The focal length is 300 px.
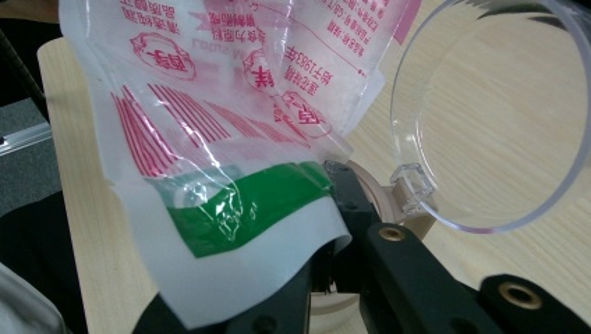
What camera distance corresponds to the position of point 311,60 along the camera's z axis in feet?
0.388

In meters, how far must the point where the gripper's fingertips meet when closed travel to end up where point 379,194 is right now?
0.048

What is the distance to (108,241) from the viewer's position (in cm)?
23.7

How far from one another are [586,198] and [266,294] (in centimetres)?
30.2

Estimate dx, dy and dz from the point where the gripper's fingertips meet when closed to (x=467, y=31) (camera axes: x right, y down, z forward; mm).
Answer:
(57, -60, 1)

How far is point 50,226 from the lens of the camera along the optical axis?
33.7 cm

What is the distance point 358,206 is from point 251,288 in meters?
0.039

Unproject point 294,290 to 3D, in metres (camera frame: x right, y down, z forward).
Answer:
(0.000, 0.025, 0.061)

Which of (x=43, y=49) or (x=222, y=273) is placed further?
(x=43, y=49)

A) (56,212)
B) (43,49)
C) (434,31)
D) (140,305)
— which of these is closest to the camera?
(434,31)

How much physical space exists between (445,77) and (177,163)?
13.29 inches

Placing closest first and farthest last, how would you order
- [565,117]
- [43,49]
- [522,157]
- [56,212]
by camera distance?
[522,157] < [565,117] < [56,212] < [43,49]

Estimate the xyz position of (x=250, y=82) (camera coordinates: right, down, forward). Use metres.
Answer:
(-0.016, -0.031, 0.111)

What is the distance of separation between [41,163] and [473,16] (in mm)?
1414

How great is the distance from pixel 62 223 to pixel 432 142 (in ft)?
1.331

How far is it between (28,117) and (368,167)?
4.982 feet

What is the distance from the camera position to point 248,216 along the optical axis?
71 mm

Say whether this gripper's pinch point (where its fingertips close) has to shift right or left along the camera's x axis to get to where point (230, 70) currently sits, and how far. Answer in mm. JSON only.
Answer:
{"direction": "left", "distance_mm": 31}

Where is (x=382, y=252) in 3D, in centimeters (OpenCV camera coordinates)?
(2.0, 1.9, 6.8)

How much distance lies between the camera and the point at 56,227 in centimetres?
33.6

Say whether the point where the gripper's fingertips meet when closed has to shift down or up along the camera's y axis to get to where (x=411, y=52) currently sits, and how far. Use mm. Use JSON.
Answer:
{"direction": "up", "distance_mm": 56}

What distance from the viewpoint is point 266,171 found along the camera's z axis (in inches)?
3.15

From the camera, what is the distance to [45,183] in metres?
1.059

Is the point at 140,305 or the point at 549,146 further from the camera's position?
the point at 549,146

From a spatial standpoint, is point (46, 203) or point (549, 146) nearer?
point (549, 146)

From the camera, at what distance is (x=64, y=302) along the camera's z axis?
0.971ft

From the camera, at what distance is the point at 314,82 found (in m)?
0.124
